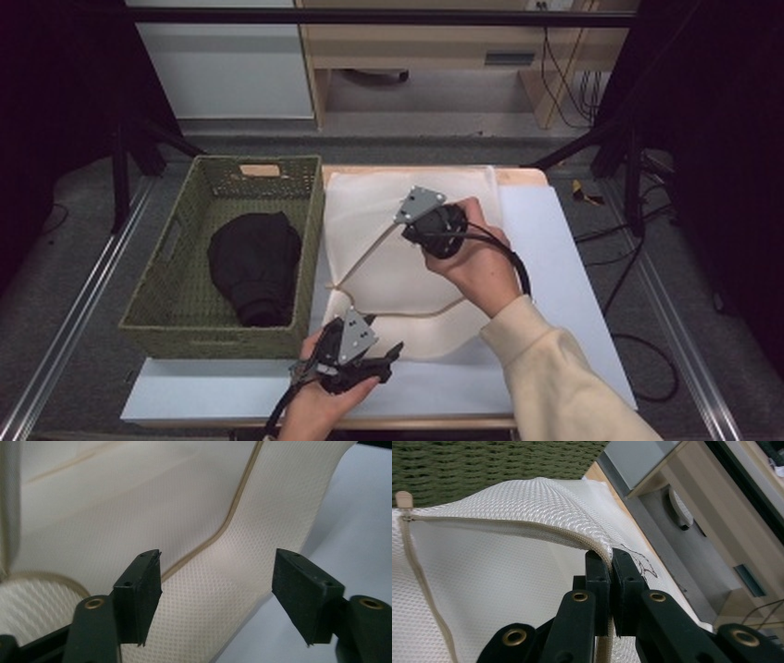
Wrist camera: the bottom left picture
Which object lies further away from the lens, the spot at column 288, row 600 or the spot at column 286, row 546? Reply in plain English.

The spot at column 286, row 546, I'd say.

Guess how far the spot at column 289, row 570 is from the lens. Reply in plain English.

It's about 0.085 m away.

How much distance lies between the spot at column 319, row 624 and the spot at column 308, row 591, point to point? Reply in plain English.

About 0.012 m, straight-line.

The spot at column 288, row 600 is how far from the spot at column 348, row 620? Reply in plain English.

Looks like 0.025 m.

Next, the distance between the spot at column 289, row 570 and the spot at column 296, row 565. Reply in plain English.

About 0.004 m.

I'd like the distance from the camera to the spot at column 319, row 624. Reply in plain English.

It's about 0.070 m away.

